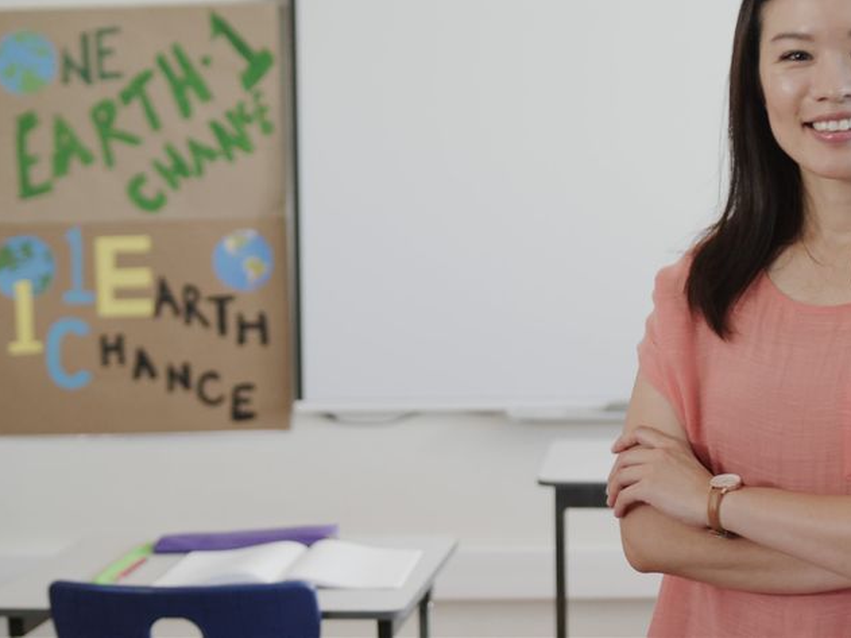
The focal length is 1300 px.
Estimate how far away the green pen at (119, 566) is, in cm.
238.9
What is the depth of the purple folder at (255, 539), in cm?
250.4
